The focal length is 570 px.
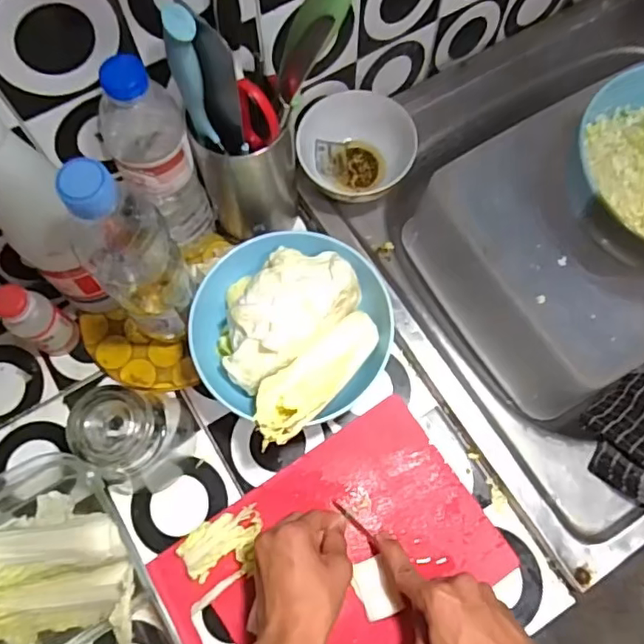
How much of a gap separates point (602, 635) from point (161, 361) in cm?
110.3

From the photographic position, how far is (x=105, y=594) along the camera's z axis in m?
0.473

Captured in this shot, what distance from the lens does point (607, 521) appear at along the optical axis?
0.497 meters

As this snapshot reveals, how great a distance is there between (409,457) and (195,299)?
0.240m

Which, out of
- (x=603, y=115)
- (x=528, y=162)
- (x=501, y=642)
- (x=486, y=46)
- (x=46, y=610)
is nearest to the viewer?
(x=501, y=642)

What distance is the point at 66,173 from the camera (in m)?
0.336

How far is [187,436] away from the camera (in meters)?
0.536

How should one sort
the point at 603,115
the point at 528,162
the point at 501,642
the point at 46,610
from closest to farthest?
the point at 501,642 < the point at 46,610 < the point at 603,115 < the point at 528,162

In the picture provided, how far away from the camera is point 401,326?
55.2 cm

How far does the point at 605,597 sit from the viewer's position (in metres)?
1.160

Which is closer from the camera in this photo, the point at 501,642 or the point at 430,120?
the point at 501,642

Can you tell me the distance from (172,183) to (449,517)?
1.222ft

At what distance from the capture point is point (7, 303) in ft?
1.490

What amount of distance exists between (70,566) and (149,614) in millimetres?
77

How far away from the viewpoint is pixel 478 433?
1.709ft

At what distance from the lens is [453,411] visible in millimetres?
531

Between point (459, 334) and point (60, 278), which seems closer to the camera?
point (60, 278)

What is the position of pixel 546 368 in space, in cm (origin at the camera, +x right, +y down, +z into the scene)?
(21.5, 4.4, 54.5)

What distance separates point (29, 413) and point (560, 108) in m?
0.611

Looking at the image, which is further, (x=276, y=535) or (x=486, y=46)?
(x=486, y=46)

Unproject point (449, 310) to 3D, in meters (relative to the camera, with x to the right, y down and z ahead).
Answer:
(0.145, -0.013, 0.648)

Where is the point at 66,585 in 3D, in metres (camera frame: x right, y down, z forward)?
(-0.211, 0.217, 0.470)

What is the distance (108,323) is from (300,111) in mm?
283
